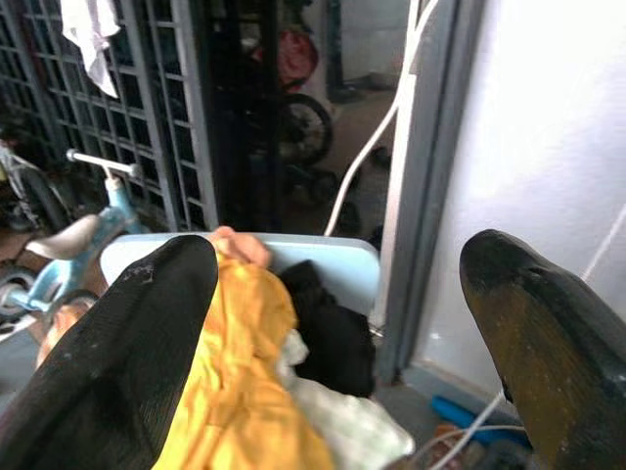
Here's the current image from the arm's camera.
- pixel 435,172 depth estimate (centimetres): 76.6
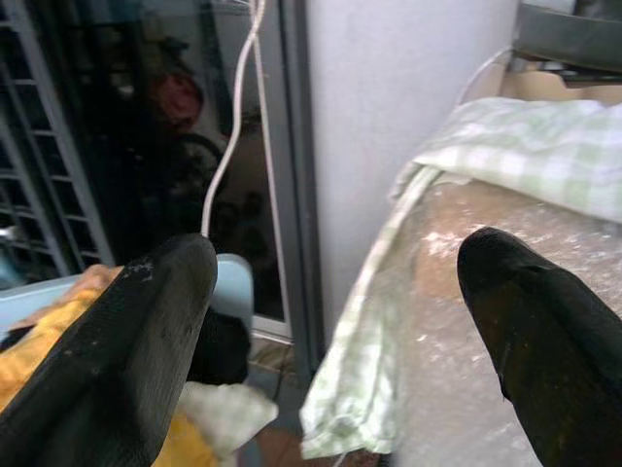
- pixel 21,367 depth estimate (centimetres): 38.4
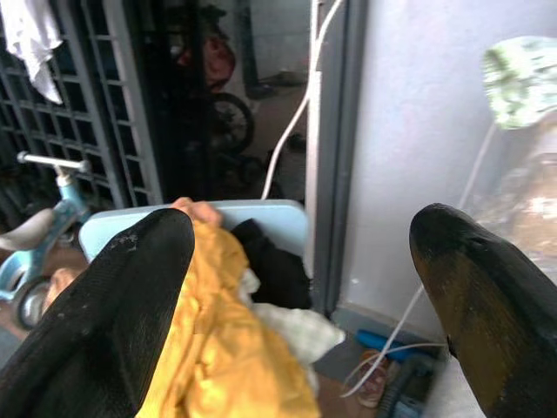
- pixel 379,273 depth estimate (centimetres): 100.9
